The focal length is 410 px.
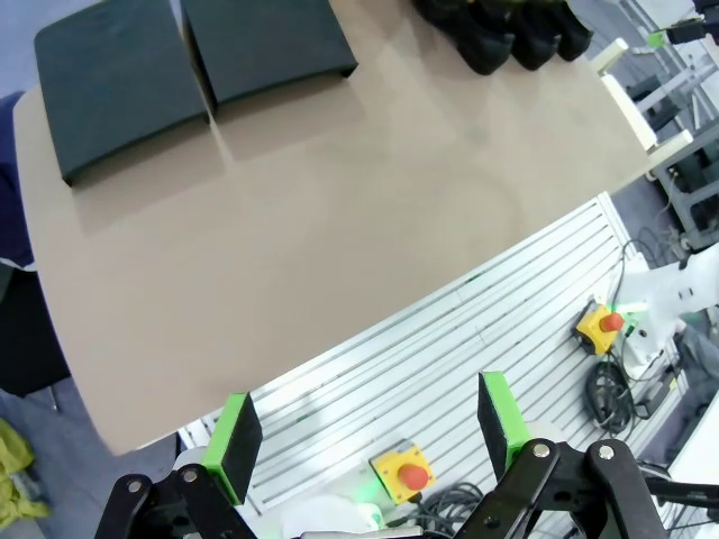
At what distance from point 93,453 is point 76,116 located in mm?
1265

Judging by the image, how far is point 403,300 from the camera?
552 mm

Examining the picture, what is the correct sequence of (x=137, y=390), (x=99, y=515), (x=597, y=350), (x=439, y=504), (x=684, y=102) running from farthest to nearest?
1. (x=684, y=102)
2. (x=99, y=515)
3. (x=597, y=350)
4. (x=439, y=504)
5. (x=137, y=390)

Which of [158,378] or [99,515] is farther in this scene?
[99,515]

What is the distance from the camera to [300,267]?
52.7cm

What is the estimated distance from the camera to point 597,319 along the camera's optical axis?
0.728m

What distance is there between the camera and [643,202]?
1.988 metres

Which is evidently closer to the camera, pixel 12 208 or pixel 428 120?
pixel 428 120

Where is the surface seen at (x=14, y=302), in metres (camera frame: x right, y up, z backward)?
(-0.955, -0.071, -0.826)

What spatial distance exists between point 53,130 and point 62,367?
28.37 inches

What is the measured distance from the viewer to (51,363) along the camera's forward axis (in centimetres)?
82.6

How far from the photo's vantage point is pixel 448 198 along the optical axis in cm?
60.6

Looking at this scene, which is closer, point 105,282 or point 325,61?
point 105,282

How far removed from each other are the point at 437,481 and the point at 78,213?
707 millimetres

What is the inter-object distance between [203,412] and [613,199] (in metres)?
2.216

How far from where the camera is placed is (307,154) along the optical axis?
1.851 ft

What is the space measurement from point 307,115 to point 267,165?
4.16 inches

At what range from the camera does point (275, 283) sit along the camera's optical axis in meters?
0.515

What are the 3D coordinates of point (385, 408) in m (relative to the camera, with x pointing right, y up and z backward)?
(0.039, -0.217, -0.651)

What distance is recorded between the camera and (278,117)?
56.7 cm

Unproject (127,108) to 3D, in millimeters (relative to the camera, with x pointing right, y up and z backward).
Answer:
(-303, 217, -436)

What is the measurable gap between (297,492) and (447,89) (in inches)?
28.51

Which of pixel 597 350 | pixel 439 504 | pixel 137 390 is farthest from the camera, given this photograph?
pixel 597 350
